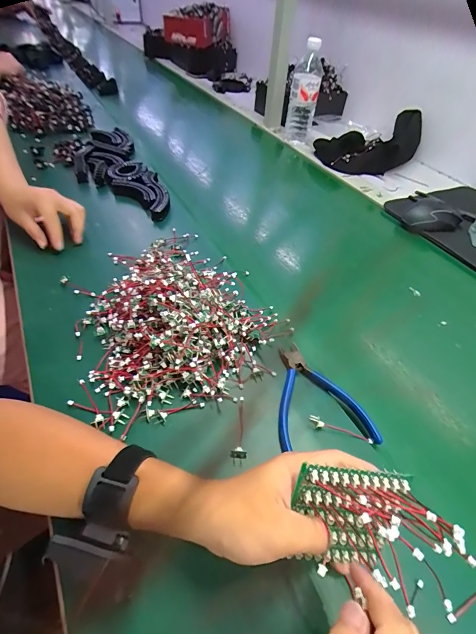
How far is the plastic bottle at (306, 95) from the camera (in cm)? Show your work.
Edges: (316, 37), (294, 141)
Actual size ~ 27.7 cm
Apparent size = sqrt((316 - 294)**2 + (141 - 37)**2) = 106 px
Focal length ~ 340 px
Depth = focal length * actual size / apparent size = 340 * 27.7 / 106 = 88.8 cm
